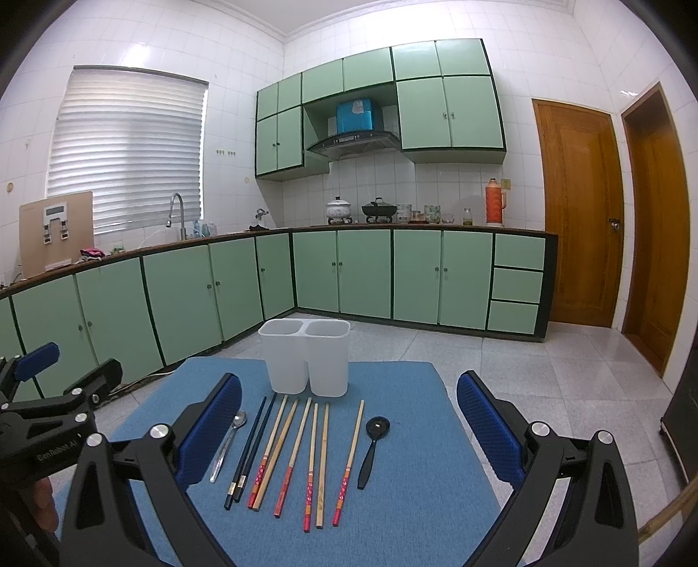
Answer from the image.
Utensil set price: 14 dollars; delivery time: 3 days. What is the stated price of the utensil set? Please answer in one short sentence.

The utensil set is priced at 14 dollars.

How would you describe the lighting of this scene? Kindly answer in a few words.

Bright and fairly even.

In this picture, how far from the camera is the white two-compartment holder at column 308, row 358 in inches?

17 inches

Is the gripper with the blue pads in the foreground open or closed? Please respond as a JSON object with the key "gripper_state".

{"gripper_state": "open"}

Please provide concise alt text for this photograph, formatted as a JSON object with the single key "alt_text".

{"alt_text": "Chopsticks, two spoons and a white two-compartment holder on a blue surface in a kitchen with green cabinets, with robotic grippers in the foreground."}

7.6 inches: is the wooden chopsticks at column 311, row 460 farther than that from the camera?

Yes

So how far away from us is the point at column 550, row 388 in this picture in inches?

42 inches

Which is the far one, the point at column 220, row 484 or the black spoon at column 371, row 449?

The black spoon at column 371, row 449

